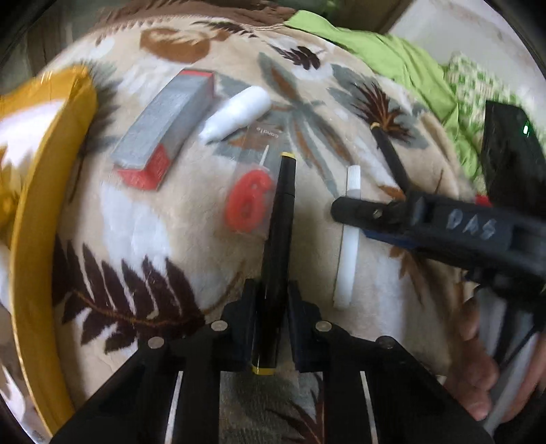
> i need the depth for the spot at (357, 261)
0.153m
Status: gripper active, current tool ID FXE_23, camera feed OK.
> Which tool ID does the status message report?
FXE_23
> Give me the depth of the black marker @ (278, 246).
0.123m
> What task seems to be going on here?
The gripper seems to be picking up a slim black pen-like object from a cloth-covered surface.
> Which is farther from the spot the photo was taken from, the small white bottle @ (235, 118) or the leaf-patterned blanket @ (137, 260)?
the small white bottle
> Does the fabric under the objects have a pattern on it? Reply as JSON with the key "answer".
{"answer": "yes"}
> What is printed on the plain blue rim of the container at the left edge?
The rim is yellow, not blue, with no visible print.
